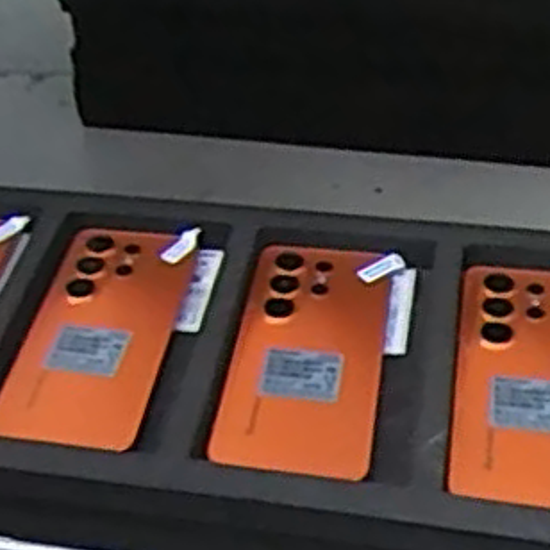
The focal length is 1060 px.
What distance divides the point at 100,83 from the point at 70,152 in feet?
0.20

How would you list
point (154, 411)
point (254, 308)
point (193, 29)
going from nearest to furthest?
1. point (154, 411)
2. point (254, 308)
3. point (193, 29)

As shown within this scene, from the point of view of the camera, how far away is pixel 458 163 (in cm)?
77.9

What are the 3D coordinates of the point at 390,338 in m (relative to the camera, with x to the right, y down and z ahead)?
(0.061, 0.034, 0.570)

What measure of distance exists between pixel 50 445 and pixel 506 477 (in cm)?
21.4

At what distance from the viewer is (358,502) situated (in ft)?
1.53

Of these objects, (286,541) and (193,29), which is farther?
(193,29)

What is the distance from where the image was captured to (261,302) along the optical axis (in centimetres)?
58.4

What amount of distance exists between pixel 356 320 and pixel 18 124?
411 millimetres

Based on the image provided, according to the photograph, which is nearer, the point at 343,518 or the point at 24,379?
the point at 343,518

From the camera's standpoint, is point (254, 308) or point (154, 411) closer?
point (154, 411)

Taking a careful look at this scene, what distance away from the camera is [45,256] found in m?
0.62

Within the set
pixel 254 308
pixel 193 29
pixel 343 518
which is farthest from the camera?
pixel 193 29

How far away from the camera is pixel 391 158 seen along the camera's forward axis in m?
0.78

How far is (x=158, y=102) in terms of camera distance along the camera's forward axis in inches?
32.70

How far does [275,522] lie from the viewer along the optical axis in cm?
47.8

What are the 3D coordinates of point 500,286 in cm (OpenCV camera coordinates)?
(12.3, 0.7, 58.9)

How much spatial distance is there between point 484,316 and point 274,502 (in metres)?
0.17

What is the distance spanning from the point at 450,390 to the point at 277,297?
0.11 meters

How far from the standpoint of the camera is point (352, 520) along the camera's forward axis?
1.533 feet

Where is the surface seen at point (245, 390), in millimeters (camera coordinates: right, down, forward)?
(-15, 58, 532)

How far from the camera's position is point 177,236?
2.056ft

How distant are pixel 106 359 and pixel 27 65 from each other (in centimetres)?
43.9
